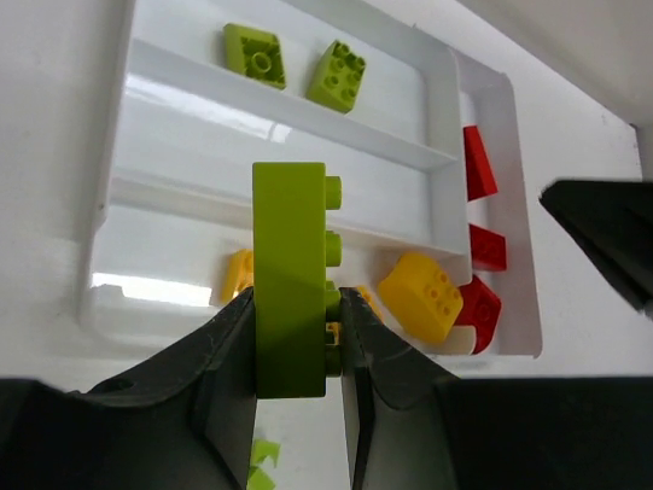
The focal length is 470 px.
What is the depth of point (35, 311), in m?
0.227
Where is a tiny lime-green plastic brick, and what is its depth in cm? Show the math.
Location: (338, 76)
Opposite edges: (316, 67), (360, 84)
Apparent size = √((360 - 316)² + (84 - 67)²) = 47 px
Physical size ≈ 3.5 cm
Depth = focal length × physical size / apparent size = 470 × 3.5 / 47 = 35.0 cm
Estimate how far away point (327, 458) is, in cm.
30.5
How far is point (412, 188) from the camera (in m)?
0.396
